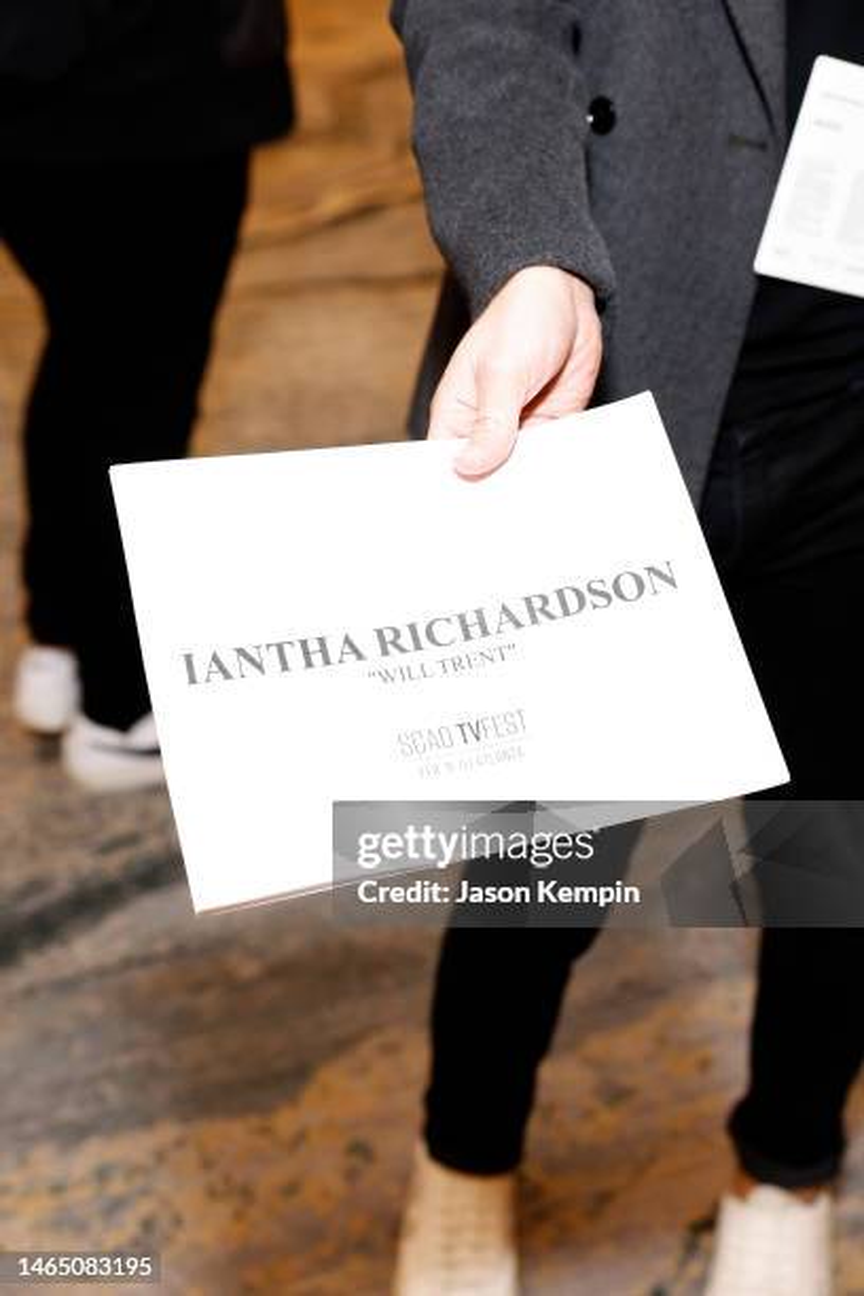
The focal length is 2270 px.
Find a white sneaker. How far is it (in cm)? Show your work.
Pixel: (458, 1233)
Opposite edges: (456, 1172), (458, 1294)
Size in pixels = sqrt((458 - 456)^2 + (1294 - 1172)^2) = 122 px
True size ≈ 9.5 cm
Depth = focal length * true size / size in pixels = 2270 * 9.5 / 122 = 176.8 cm
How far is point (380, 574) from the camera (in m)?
1.16
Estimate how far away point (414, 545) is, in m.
1.17
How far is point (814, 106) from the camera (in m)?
1.35
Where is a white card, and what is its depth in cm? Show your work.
Pixel: (430, 636)
Opposite edges: (145, 655), (729, 617)
Size in pixels = sqrt((729 - 145)^2 + (655 - 617)^2) = 585 px
True size ≈ 29.6 cm
Depth = focal length * true size / size in pixels = 2270 * 29.6 / 585 = 114.9 cm
